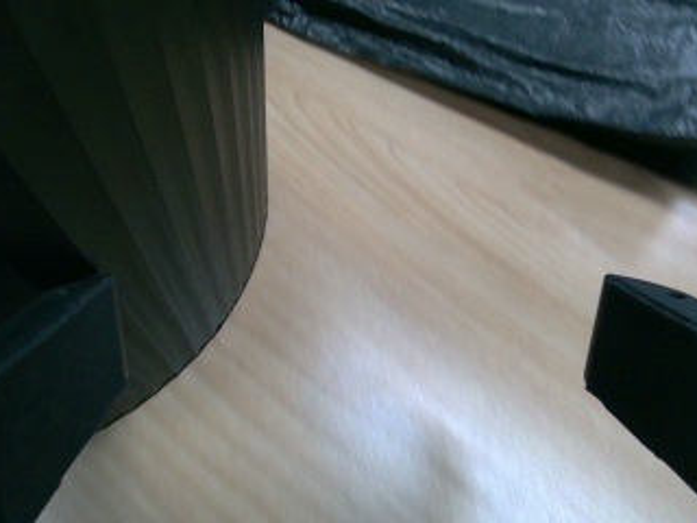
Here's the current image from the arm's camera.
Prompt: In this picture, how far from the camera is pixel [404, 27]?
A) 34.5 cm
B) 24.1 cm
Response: B

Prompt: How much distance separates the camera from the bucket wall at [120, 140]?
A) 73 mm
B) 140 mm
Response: A

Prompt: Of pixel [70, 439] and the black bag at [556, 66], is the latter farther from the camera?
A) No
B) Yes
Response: B

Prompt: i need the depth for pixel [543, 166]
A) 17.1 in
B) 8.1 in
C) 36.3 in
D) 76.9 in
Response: B

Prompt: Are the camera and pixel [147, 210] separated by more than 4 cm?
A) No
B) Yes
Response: B

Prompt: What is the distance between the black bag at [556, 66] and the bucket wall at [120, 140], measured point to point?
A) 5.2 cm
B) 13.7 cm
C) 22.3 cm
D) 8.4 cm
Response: C

